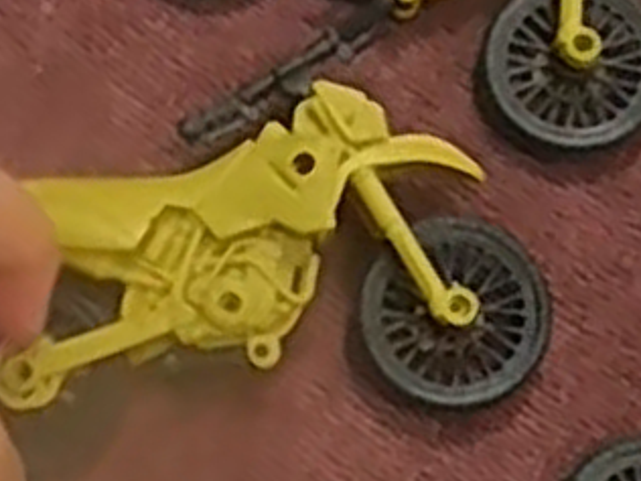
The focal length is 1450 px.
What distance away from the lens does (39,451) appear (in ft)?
0.919

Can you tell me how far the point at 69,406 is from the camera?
283 mm

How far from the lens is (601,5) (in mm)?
298

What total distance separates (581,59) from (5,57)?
120 mm

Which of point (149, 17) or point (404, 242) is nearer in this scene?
point (404, 242)

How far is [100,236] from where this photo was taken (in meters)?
0.275

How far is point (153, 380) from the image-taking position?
0.939 ft

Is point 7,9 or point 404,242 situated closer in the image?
point 404,242

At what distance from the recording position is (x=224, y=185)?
0.281 metres

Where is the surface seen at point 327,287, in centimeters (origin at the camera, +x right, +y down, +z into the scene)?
(0.1, 0.9, 29.3)

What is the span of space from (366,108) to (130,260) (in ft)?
0.179

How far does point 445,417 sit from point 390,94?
68mm

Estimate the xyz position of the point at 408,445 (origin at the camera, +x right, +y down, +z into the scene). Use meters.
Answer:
(0.017, 0.040, 0.286)

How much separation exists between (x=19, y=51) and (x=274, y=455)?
0.329 ft

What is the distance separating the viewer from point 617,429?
28.7 centimetres

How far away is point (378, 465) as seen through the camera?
28.5 cm

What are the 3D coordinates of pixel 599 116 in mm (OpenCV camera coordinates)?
(57, -25, 297)

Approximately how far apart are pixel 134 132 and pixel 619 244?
0.337 feet

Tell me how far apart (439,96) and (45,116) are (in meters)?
0.083

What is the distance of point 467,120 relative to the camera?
0.303 metres
